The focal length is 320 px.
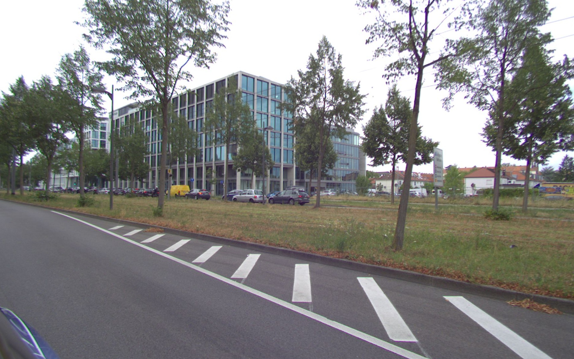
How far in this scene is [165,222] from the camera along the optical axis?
10953 mm

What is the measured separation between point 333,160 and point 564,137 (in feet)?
65.3

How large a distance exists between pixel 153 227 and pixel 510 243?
9.80 m

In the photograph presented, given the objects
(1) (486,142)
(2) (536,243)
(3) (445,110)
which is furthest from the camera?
(1) (486,142)

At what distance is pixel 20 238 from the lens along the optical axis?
876 cm

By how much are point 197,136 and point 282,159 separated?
38.1m

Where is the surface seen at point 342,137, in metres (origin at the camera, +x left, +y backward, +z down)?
(-3.65, -20.93, -2.67)

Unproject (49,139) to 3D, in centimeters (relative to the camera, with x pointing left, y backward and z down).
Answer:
(2119, -2775, -349)

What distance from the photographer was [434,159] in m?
24.5

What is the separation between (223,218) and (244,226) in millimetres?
3031

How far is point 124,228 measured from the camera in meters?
10.8

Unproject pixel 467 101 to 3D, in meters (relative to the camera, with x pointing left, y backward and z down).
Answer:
(-9.61, -17.04, -4.02)

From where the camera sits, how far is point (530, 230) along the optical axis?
1036cm

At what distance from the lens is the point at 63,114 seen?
17046mm

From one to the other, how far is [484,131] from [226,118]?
71.4 feet

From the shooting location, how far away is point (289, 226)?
10.2 meters

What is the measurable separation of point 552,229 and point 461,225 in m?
2.59

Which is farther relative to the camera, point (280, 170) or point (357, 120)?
point (280, 170)

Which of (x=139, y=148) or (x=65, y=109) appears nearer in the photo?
(x=65, y=109)

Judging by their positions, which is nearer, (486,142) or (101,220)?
(101,220)

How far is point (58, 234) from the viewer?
9.50 m

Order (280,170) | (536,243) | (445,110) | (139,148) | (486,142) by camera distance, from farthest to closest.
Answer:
(280,170)
(139,148)
(486,142)
(445,110)
(536,243)

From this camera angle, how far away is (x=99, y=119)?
20.2 meters
